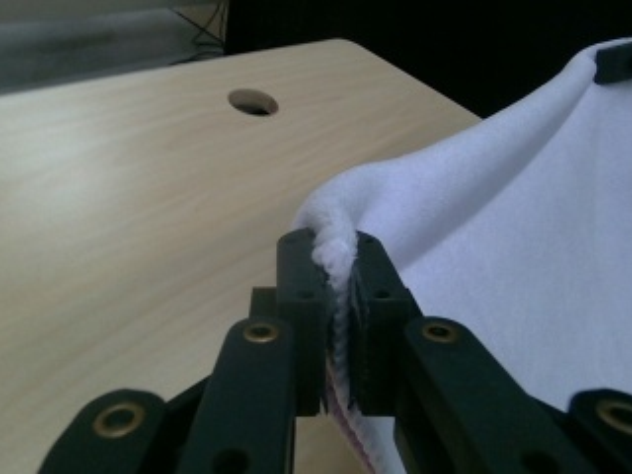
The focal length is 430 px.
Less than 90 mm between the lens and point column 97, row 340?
Nope.

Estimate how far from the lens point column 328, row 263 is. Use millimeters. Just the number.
95

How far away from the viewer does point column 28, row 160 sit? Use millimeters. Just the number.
272

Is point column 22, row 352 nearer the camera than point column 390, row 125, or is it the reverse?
point column 22, row 352

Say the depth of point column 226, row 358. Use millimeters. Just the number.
64

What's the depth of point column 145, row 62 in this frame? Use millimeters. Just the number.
1630

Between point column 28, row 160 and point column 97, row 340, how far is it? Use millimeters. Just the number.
149

